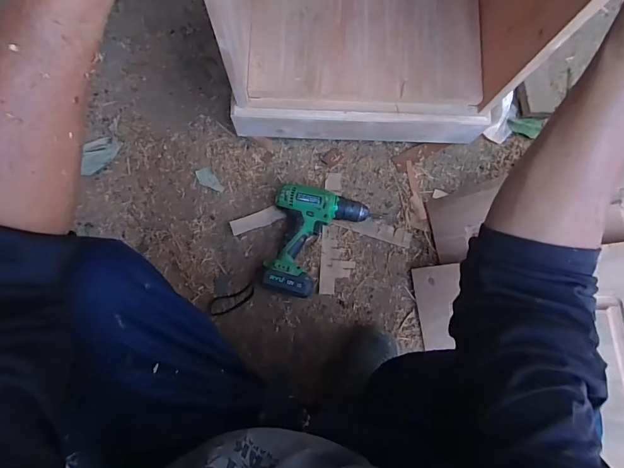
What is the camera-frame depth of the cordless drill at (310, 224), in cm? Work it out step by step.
Edges: (324, 188), (297, 297)
True span across the view ≈ 21.3 cm
Span in pixels = √((324 − 297)² + (297 − 188)²) = 112 px
Focal length ≈ 380 px
Distance from the camera = focal length × true span / span in pixels = 380 × 21.3 / 112 = 72.3 cm
